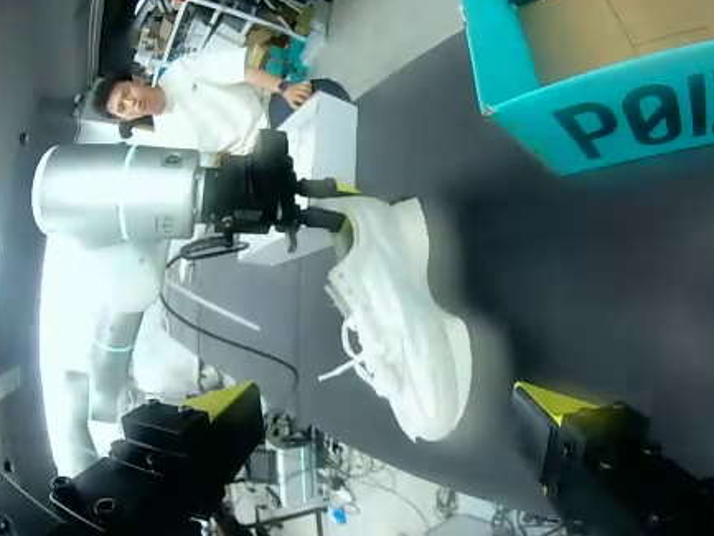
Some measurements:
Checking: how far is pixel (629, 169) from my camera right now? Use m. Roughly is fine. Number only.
0.26
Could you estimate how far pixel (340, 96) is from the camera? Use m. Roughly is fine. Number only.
1.24
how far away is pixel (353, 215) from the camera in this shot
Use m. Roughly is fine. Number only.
0.38
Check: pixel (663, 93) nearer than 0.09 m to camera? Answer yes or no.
no
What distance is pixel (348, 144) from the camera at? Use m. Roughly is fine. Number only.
0.66
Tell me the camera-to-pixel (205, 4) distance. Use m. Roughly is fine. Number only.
2.31
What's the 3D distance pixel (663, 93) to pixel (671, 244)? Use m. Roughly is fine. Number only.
0.15
